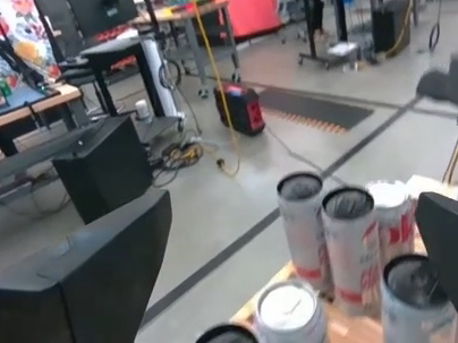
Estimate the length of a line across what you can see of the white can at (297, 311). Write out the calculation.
Physical size ≈ 5.8 cm
Edges: (256, 311), (323, 311)
Apparent size = 323 - 256 = 67 px
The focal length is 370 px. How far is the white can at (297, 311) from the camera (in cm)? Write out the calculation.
Distance from the camera = focal length * physical size / apparent size = 370 * 5.8 / 67 = 32.0 cm
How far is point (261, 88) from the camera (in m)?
4.242
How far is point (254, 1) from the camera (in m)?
5.659
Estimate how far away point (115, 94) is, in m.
4.679
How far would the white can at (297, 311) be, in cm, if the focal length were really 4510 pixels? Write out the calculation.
Distance from the camera = focal length * physical size / apparent size = 4510 * 5.8 / 67 = 390.4 cm
